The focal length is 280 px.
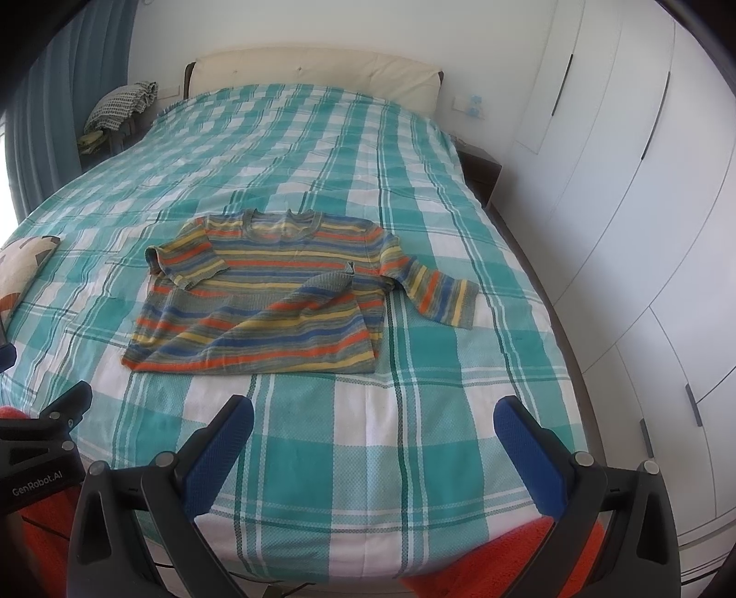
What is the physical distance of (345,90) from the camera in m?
1.228

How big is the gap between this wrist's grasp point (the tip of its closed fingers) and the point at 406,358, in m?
0.244

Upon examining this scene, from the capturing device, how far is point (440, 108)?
147.5 cm

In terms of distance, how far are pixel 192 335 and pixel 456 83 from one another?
198.6cm

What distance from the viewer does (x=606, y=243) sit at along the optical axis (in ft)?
2.756

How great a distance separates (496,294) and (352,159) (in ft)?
2.399

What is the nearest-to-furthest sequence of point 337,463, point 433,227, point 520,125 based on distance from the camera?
point 337,463 < point 433,227 < point 520,125

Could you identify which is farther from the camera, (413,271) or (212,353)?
(413,271)

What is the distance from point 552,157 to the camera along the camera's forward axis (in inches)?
46.22

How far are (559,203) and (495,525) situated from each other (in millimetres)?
1485

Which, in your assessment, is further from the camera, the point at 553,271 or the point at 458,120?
the point at 458,120

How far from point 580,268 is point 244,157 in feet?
4.716

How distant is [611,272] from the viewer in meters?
0.815

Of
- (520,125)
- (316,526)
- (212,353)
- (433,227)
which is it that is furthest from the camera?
(520,125)

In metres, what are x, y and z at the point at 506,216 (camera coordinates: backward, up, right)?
(-1.692, 0.680, 0.914)

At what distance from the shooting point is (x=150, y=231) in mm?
447

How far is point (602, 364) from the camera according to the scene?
2.738 ft

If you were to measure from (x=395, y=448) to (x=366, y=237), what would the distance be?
14.95 inches

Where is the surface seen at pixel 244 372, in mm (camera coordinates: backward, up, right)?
(-306, -66, -150)

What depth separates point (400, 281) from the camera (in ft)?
1.401

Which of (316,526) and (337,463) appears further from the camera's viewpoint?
(337,463)

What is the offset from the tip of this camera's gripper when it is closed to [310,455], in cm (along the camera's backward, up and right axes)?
(-13.6, -10.8, -6.5)

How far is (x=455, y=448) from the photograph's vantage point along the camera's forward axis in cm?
29.4

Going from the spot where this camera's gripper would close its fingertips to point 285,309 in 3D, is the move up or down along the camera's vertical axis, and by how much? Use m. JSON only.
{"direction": "up", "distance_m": 0.045}

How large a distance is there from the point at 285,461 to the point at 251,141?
119.5cm

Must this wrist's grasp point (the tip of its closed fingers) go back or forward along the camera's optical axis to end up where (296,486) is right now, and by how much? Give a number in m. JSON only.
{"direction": "forward", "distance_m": 0.112}

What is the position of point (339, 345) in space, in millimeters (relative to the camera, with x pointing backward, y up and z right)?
(-360, -37, -42)
